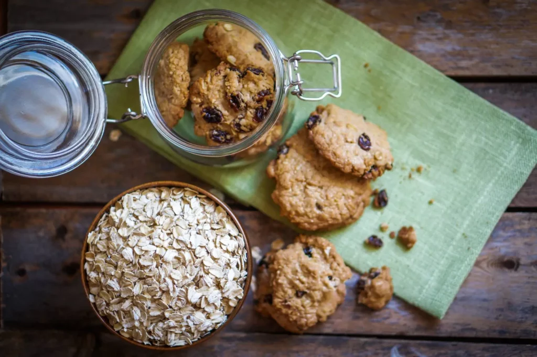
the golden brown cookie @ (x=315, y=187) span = 0.07 m.
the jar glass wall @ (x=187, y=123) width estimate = 0.10 m.
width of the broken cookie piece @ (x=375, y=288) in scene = 0.03 m.
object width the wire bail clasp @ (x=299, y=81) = 0.04 m.
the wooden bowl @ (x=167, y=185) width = 0.12 m.
